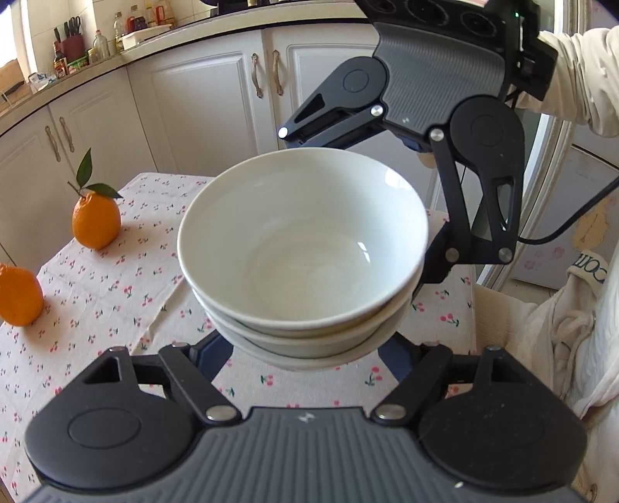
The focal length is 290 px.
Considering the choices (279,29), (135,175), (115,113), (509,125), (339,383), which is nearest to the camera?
(509,125)

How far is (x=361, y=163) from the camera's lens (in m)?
0.139

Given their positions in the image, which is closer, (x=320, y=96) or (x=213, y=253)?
(x=213, y=253)

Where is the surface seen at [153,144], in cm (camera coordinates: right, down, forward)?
(-65.9, -50.2, 104.6)

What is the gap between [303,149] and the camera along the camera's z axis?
146 millimetres

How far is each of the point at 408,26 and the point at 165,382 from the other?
7.89 inches

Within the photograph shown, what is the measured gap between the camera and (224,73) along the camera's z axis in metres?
0.726

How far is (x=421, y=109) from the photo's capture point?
131 millimetres

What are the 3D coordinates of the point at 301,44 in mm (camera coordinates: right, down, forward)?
(-12, -576, 613)

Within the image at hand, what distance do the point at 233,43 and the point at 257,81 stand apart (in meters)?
0.146

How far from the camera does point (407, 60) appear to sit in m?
0.130

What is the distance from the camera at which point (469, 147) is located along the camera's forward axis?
4.67 inches

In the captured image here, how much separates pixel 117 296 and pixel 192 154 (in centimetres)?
90.4

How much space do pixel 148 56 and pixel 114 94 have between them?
20.3 centimetres

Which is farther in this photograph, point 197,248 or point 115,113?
point 115,113

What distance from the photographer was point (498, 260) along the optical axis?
116 mm

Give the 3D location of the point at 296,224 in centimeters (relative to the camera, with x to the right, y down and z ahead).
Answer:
(-0.6, -2.0, 16.1)

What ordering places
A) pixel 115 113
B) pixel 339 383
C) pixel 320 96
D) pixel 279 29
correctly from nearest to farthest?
pixel 320 96 → pixel 339 383 → pixel 279 29 → pixel 115 113

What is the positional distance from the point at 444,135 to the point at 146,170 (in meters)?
1.276

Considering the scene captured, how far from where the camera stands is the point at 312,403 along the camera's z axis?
0.652ft

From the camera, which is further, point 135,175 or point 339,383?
point 135,175

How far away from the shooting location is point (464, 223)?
0.404 feet

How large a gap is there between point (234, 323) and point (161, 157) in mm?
1263
